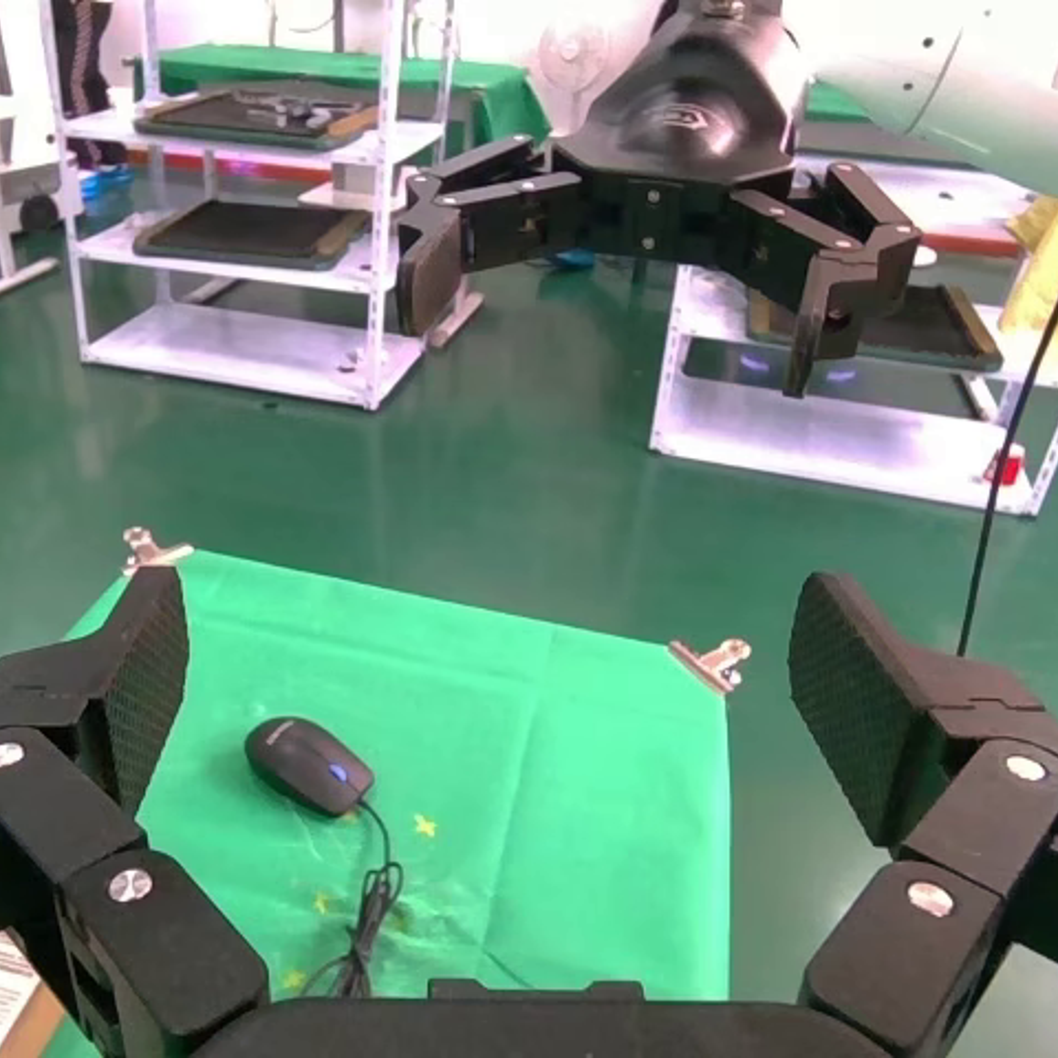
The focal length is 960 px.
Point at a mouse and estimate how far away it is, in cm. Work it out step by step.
Location: (307, 765)
Opposite edges: (258, 726), (356, 804)
Apparent size = sqrt((356 - 258)^2 + (804 - 726)^2) = 125 px
Actual size ≈ 10.0 cm
Distance from the camera = focal length * actual size / apparent size = 960 * 10.0 / 125 = 76.8 cm
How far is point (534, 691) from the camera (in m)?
0.859
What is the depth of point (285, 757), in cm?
73.1
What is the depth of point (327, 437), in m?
2.415
